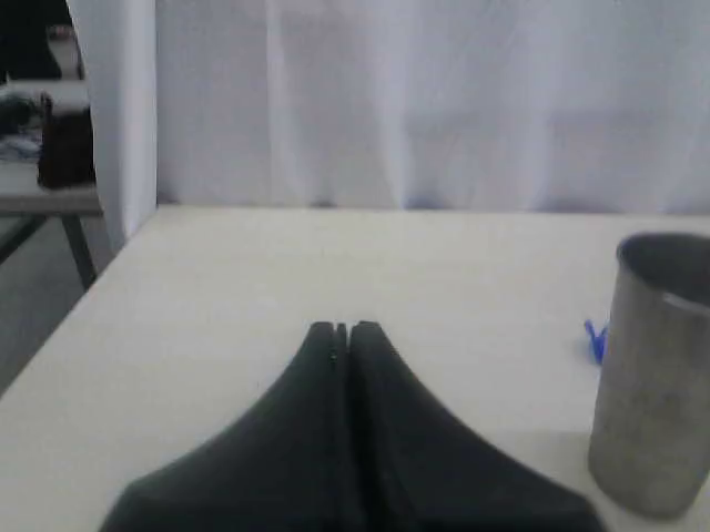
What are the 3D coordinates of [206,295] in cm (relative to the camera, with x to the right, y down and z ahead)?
(-14.2, 5.3, 53.2)

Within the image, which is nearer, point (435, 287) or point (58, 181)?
point (435, 287)

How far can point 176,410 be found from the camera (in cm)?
39.7

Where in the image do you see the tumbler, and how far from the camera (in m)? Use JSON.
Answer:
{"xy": [655, 377], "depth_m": 0.285}

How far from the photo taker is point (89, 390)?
16.36 inches

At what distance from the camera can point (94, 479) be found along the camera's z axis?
1.132 feet

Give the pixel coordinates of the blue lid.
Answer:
(597, 338)

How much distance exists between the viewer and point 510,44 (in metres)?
0.611

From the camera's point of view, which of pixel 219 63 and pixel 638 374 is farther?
pixel 219 63

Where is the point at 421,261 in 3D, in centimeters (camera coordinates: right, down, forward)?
(7.5, 2.2, 59.4)

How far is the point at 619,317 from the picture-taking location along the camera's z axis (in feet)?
0.959

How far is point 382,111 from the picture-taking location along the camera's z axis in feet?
2.113

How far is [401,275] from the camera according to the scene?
56.6cm

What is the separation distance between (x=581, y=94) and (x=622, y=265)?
411mm

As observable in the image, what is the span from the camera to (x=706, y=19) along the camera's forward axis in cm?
59.7

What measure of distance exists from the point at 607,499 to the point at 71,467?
1.096 ft

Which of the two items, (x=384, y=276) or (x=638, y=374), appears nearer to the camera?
(x=638, y=374)

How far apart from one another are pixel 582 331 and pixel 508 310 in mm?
65

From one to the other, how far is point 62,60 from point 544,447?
140.7cm
